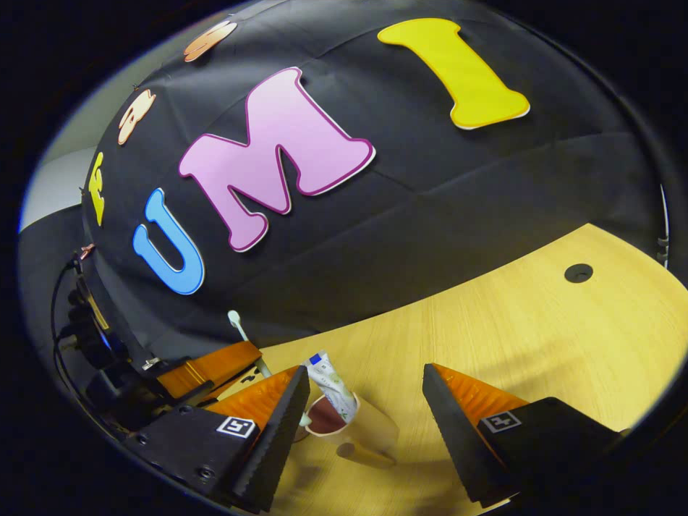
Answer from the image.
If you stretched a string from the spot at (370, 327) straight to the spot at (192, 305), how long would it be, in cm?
Around 63.3 centimeters.
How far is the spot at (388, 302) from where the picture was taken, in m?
Around 0.520 meters.
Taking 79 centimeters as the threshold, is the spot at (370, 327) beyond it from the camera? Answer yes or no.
No.
